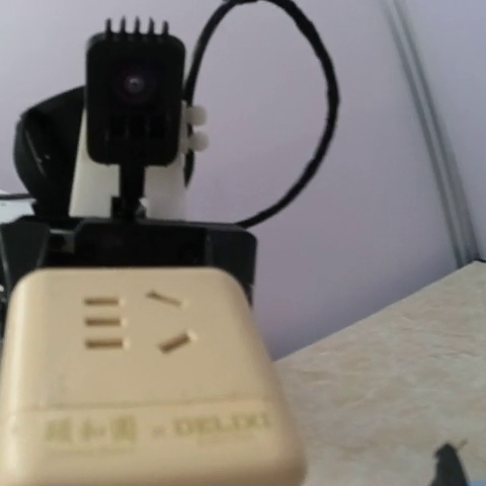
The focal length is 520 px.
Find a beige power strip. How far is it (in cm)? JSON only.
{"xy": [139, 380], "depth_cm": 8.9}
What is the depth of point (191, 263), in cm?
19.2
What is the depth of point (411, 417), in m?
0.563
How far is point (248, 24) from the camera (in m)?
0.792
